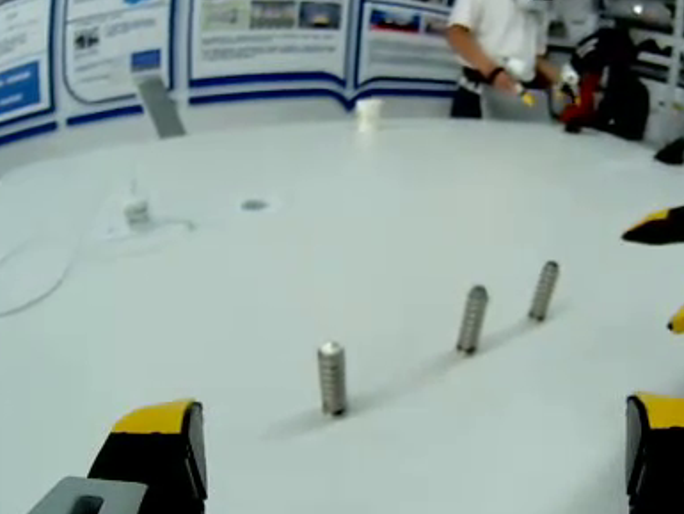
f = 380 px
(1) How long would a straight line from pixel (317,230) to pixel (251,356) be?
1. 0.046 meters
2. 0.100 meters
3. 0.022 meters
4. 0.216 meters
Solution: 4
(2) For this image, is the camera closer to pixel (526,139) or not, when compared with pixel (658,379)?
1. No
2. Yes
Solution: 1
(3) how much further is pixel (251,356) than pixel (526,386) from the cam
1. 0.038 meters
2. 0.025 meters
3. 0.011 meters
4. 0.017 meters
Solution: 1
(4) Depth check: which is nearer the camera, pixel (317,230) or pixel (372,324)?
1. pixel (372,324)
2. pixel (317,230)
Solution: 1
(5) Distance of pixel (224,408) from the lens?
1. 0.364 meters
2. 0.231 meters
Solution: 2
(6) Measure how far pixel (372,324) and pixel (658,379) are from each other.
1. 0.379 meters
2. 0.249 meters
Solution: 2
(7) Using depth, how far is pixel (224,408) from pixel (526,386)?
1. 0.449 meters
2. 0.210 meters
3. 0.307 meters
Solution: 2
